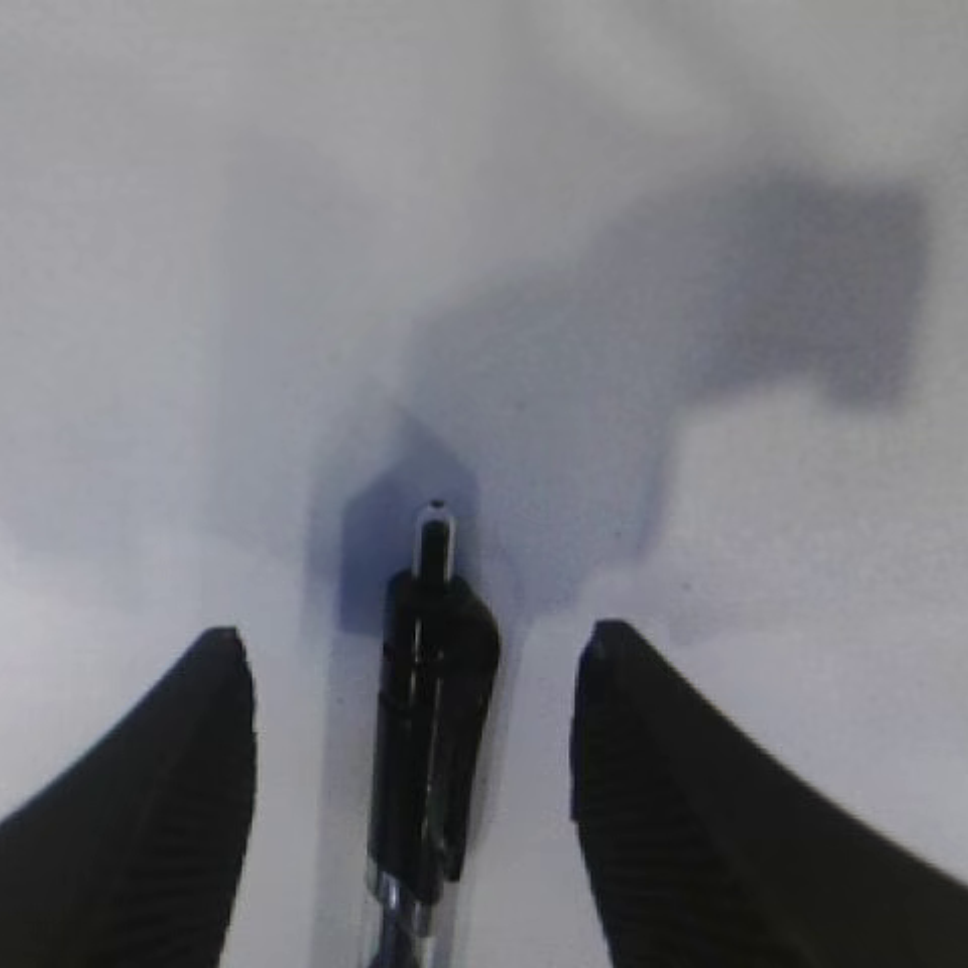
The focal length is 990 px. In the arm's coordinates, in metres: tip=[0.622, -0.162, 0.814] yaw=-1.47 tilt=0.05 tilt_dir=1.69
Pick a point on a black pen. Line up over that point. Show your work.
Black pen: pixel (432, 749)
Where the gripper would land: (408, 619)
Error right in the picture ≈ 0.003 m
Error up in the picture ≈ -0.018 m
Picture right, in the arm's axes = (cos(yaw), sin(yaw)) = (cos(-1.47), sin(-1.47)) = (0.101, -0.995)
Picture up, in the arm's axes = (-sin(yaw), cos(yaw)) = (0.995, 0.101)
Move = error right × picture right + error up × picture up = 0.003 × (0.101, -0.995) + (-0.018) × (0.995, 0.101) = (-0.018, -0.005) m
New position = tip + move = (0.622, -0.162) + (-0.018, -0.005) = (0.604, -0.167) m
Distance to move = √((-0.018)² + (-0.005)²) = 0.019 m
Lined up to begin with (within 0.02 m)? 0.019 < 0.02, so yes
